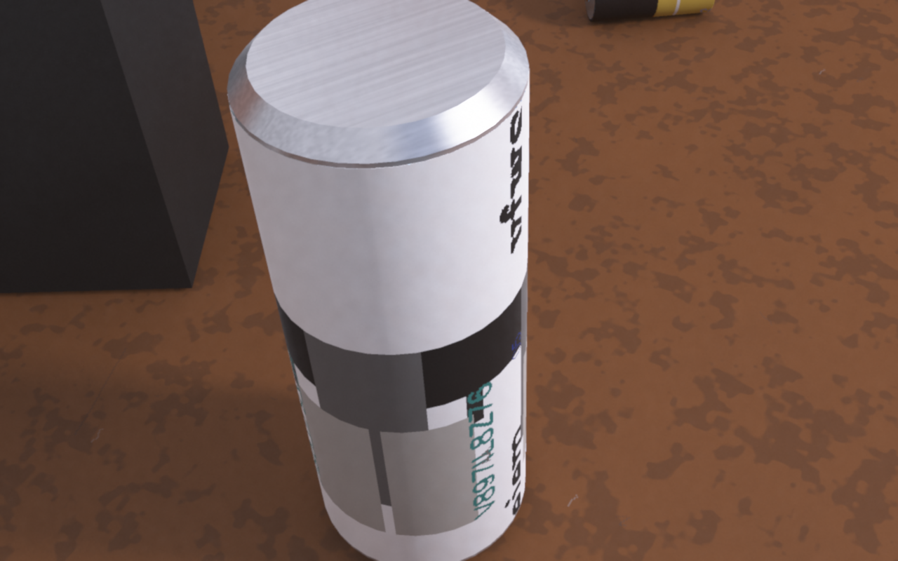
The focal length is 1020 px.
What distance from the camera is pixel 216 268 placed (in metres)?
0.335

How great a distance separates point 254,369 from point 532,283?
0.296 ft

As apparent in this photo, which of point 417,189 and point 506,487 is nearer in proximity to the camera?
point 417,189

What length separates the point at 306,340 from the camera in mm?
201

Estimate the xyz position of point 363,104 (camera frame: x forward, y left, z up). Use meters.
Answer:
(0.166, 0.014, 0.028)

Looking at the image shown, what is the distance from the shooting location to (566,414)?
0.941 ft

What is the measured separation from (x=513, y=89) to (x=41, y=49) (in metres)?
0.152

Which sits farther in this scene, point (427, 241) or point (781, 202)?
point (781, 202)

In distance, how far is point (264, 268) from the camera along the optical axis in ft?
1.097

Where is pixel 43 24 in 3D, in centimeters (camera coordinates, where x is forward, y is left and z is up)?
(26.0, 10.3, 6.5)

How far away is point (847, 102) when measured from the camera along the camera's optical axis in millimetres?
384

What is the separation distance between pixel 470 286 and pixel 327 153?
0.132 ft

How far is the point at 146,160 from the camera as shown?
0.952 ft

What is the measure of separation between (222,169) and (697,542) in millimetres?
210

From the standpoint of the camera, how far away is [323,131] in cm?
16.2

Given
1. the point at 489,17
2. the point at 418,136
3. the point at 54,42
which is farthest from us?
the point at 54,42

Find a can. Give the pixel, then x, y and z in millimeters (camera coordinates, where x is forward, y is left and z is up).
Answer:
[398,259], at (176, 9, 4)

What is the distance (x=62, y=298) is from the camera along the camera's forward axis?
329mm
